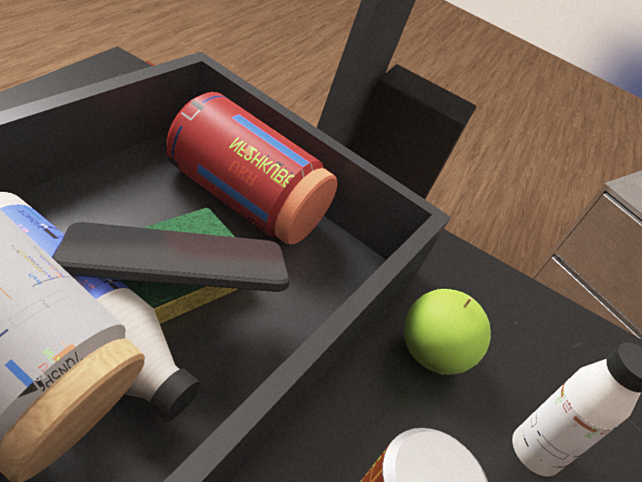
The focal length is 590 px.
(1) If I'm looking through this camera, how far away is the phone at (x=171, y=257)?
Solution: ~15.1 inches
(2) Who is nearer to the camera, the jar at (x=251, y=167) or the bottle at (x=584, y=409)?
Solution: The bottle
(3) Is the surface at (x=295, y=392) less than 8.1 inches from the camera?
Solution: No
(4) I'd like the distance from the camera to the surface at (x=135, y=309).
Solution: ~14.1 inches
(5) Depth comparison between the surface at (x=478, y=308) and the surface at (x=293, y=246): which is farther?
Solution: The surface at (x=293, y=246)
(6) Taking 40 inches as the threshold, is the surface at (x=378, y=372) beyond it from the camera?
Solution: No
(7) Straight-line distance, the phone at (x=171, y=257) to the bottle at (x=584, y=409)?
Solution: ~11.6 inches
